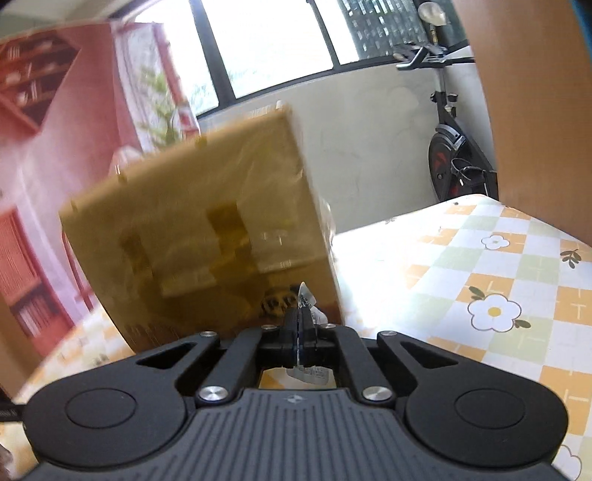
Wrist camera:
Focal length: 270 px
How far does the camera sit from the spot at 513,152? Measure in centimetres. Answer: About 39.6 centimetres
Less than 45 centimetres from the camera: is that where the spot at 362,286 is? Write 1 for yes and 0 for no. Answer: 1
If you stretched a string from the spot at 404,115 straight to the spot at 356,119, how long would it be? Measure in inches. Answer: About 12.5 inches
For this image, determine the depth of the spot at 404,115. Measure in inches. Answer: About 60.7 inches
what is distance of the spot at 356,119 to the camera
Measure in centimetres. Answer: About 159.1 centimetres
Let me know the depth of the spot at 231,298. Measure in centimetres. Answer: About 27.1 centimetres
